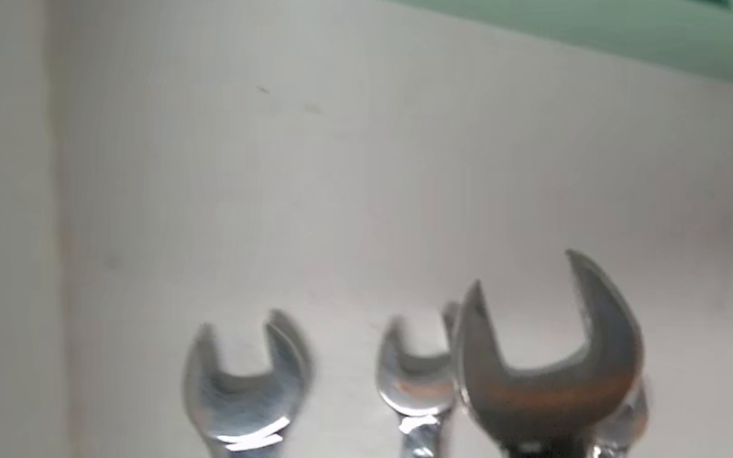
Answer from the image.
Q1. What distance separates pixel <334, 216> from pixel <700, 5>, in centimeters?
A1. approx. 12.0 cm

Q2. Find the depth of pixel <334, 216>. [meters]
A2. approx. 0.198 m

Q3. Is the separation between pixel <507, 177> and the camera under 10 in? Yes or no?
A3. yes

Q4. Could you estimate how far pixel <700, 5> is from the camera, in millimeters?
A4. approx. 156 mm

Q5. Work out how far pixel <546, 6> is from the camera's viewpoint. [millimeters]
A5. approx. 178 mm

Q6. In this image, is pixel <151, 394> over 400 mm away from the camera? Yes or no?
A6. no

